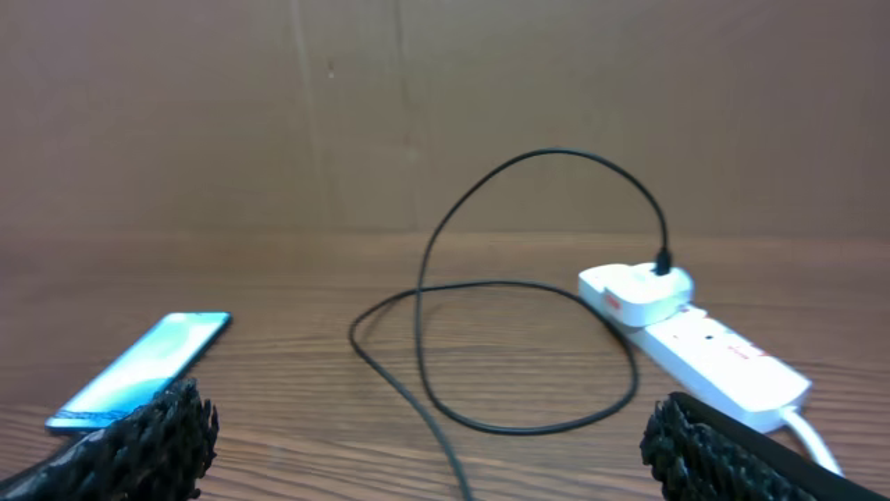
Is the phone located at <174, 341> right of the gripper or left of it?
left
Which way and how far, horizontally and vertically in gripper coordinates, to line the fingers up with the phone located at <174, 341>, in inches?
10.4 left and 7.6 down
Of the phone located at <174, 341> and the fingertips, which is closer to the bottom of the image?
the fingertips
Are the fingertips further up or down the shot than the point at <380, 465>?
up
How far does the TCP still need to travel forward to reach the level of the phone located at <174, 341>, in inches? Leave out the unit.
11.4
